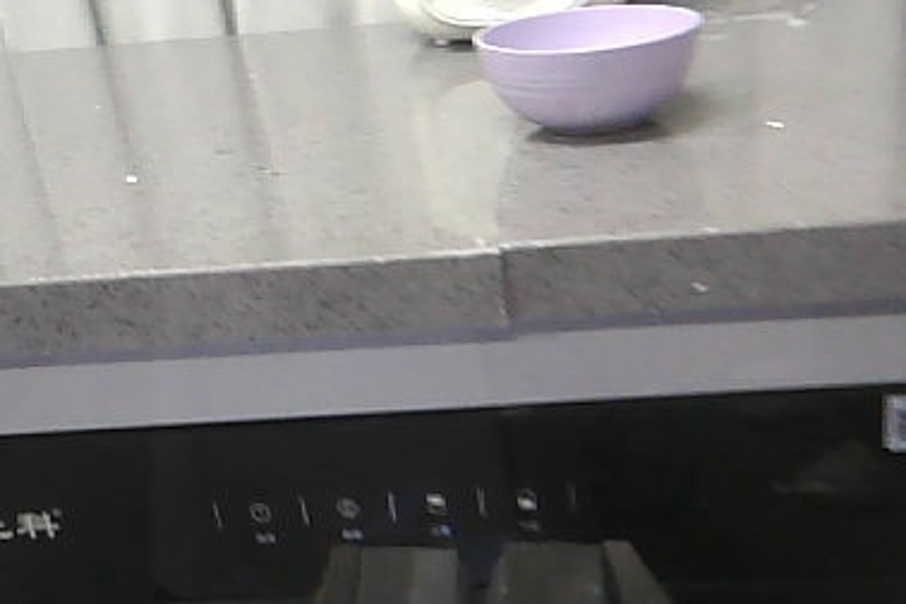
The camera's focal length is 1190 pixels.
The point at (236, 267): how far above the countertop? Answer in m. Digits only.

0.000

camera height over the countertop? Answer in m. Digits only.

0.200

